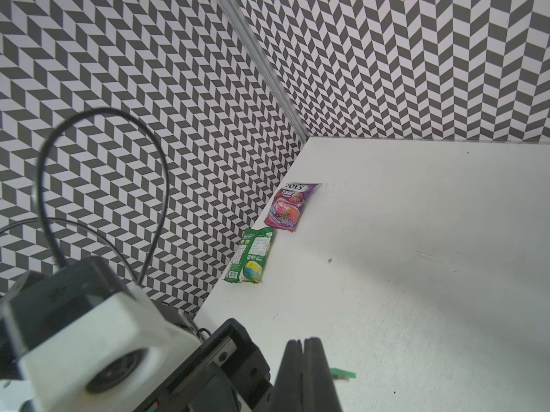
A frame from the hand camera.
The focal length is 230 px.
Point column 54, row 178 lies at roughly 18.9 in from the camera.
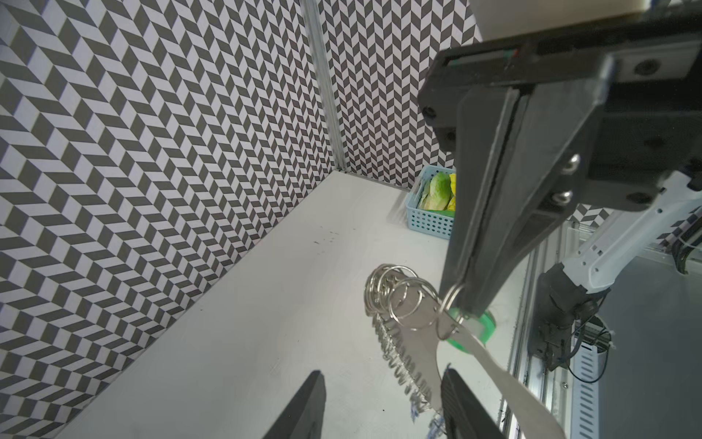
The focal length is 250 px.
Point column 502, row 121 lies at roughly 3.4 in from the camera.
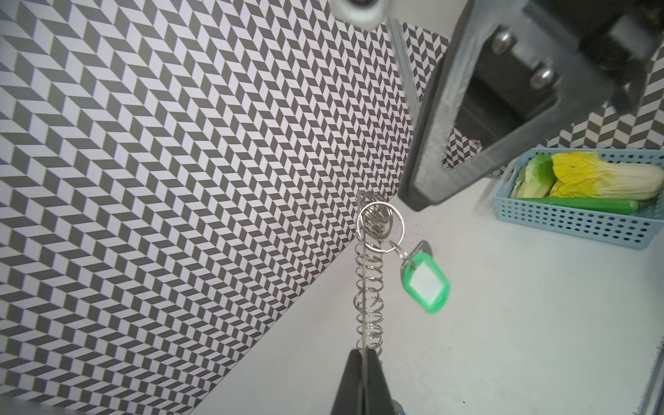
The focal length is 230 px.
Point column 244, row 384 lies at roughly 24.4 in from the camera.
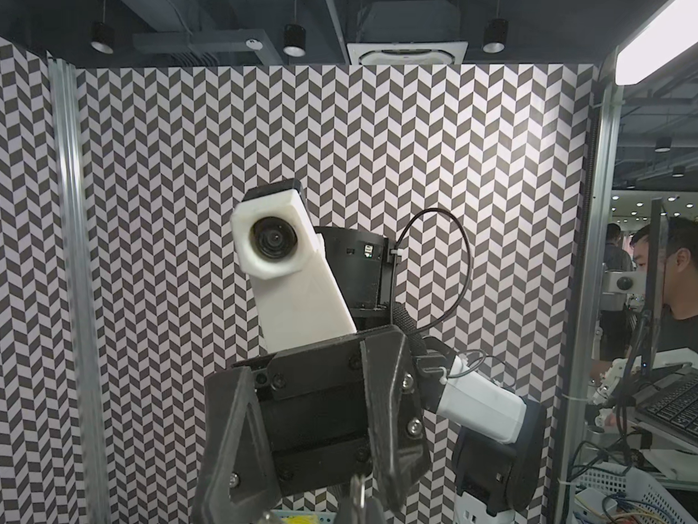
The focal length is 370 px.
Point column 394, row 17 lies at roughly 95.5 in from the camera.
